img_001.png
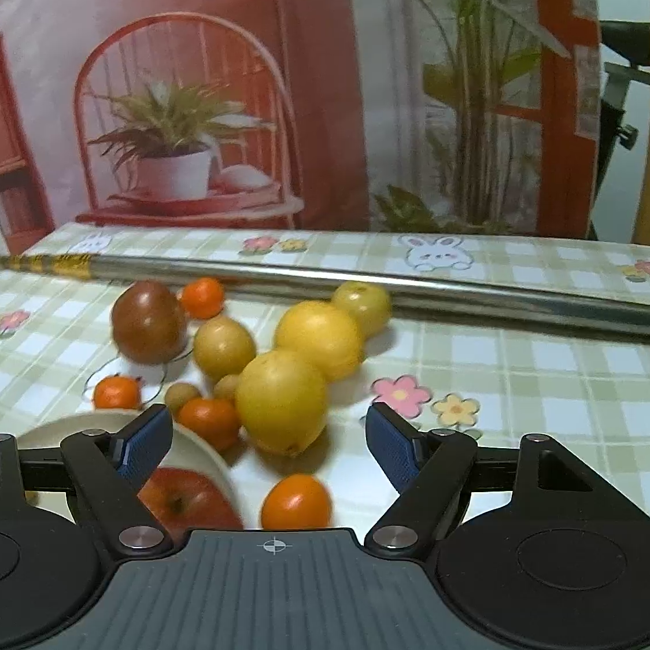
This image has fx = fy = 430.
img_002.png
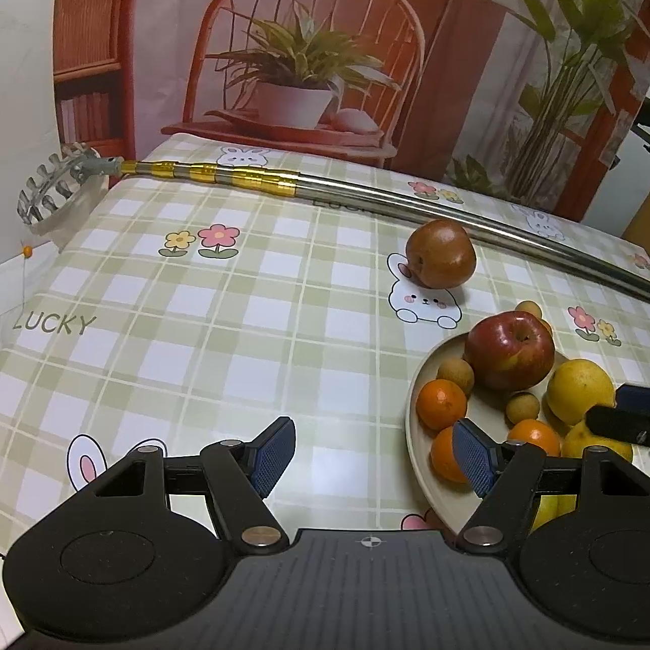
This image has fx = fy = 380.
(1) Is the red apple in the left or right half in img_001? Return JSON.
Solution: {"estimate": "left"}
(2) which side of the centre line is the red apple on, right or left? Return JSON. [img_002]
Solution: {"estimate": "right"}
